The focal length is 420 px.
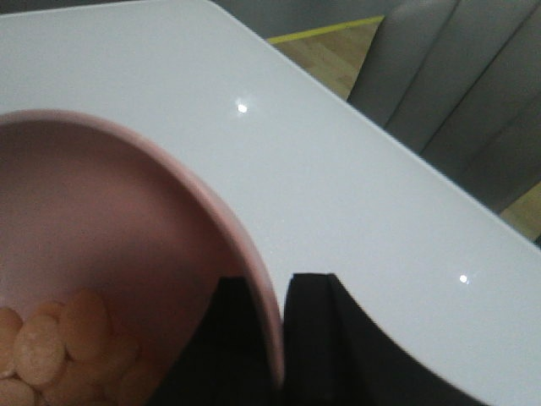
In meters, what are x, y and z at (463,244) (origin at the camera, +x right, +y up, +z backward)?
(0.227, -0.059, -0.488)

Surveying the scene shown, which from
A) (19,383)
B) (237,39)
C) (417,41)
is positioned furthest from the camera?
(417,41)

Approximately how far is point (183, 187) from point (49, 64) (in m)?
0.46

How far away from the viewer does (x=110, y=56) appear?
53.6 centimetres

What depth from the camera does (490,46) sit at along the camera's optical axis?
36.66 inches

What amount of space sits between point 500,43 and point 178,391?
3.497 feet

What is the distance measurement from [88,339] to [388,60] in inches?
37.95

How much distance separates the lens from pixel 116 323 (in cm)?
15.3

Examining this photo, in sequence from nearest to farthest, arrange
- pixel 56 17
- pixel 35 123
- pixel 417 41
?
1. pixel 35 123
2. pixel 56 17
3. pixel 417 41

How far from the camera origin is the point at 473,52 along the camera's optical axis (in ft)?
3.10

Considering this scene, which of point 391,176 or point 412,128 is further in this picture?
point 412,128

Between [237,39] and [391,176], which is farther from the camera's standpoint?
[237,39]

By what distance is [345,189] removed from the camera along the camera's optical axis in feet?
1.62

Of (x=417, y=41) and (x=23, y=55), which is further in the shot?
(x=417, y=41)

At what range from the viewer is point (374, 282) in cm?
40.8

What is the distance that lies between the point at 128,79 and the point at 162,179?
0.43 m

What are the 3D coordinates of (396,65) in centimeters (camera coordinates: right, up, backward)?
(30.0, 29.9, -98.1)

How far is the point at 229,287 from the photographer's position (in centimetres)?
10.5

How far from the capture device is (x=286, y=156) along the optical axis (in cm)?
50.3

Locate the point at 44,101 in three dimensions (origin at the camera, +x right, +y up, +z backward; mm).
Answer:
(-237, 98, -445)

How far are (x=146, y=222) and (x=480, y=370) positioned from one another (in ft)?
1.18

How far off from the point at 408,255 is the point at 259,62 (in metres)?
0.37

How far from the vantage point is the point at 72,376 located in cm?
14.3
